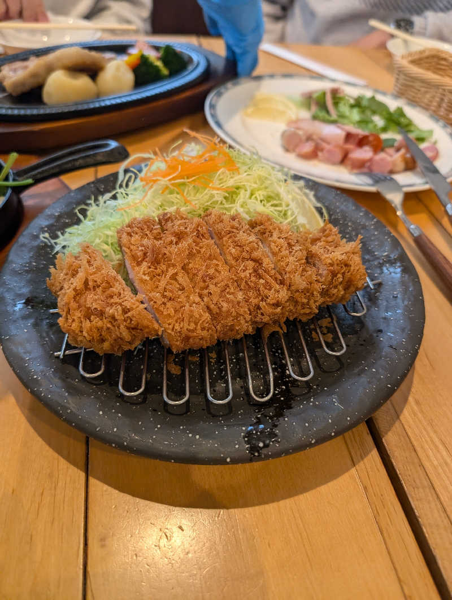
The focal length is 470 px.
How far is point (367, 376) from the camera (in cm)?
27.5
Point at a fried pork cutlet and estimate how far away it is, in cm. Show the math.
Pixel: (165, 285)
Edge pixels: (130, 220), (199, 346)
Apparent size = sqrt((199 - 130)^2 + (346 - 220)^2) = 144 px
True size ≈ 9.0 cm
Distance = focal length * true size / apparent size = 470 * 9.0 / 144 = 29.4 cm
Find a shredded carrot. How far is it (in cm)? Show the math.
Pixel: (188, 167)
Edge pixels: (118, 209), (229, 153)
Apparent size = sqrt((229 - 118)^2 + (209 - 153)^2) = 124 px
True size ≈ 9.9 cm
Distance = focal length * true size / apparent size = 470 * 9.9 / 124 = 37.5 cm
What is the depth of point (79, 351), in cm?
28.6
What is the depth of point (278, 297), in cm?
29.2
